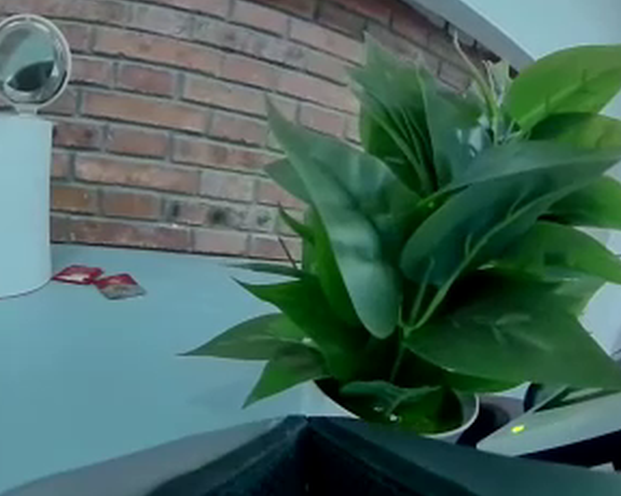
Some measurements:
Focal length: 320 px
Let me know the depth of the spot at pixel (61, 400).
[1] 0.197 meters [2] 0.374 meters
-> 1
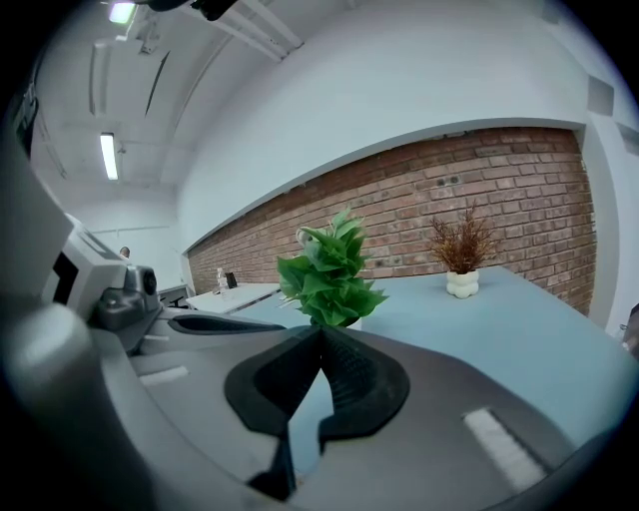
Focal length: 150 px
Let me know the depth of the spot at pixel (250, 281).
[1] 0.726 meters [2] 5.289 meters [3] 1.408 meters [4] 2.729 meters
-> 3
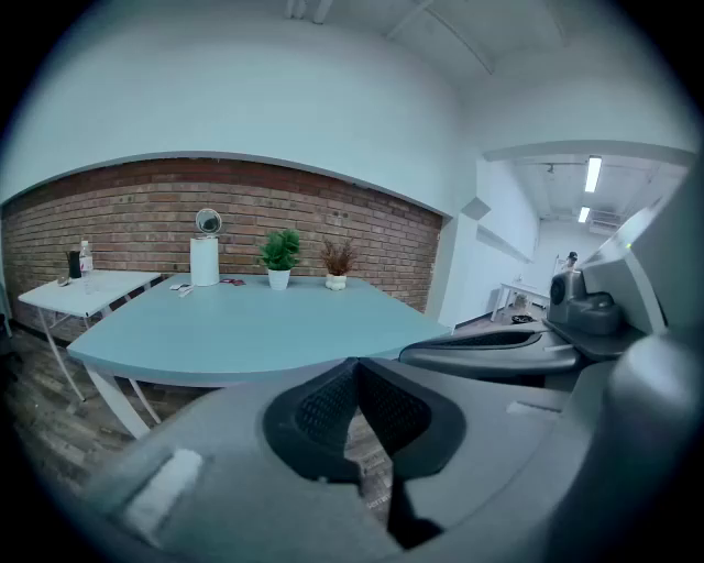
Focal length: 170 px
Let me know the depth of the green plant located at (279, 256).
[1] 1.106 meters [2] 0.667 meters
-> 2
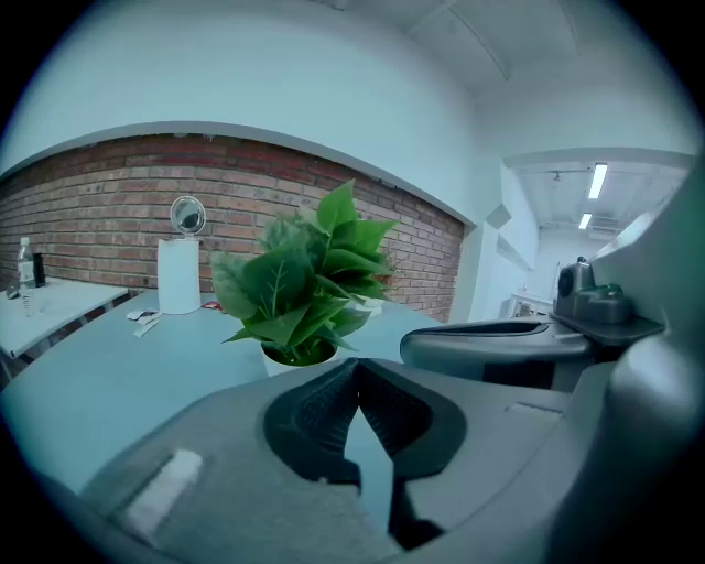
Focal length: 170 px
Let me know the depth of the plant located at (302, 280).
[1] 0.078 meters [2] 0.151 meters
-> 2
